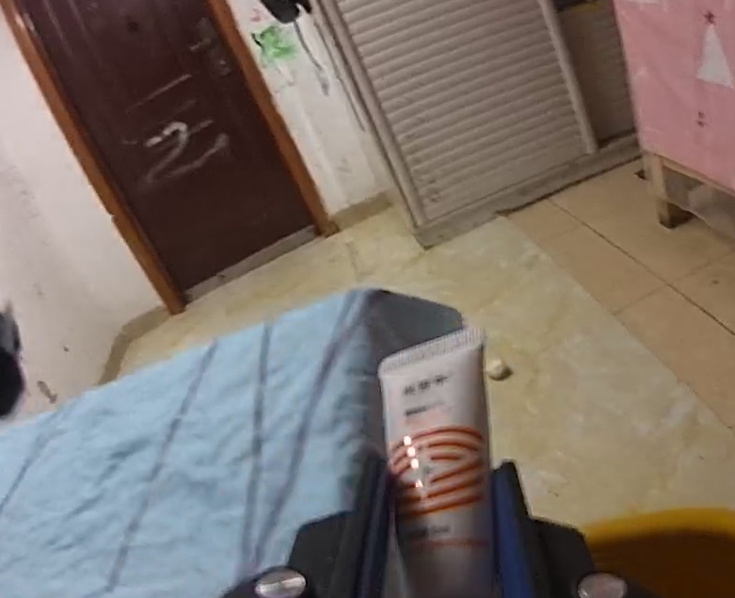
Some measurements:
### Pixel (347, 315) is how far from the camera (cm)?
33.0 cm

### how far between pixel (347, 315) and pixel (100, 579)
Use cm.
19.6 cm

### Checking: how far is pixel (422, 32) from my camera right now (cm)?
180.6 cm

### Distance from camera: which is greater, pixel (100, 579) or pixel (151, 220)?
pixel (151, 220)

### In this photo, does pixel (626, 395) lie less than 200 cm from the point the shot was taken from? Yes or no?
yes

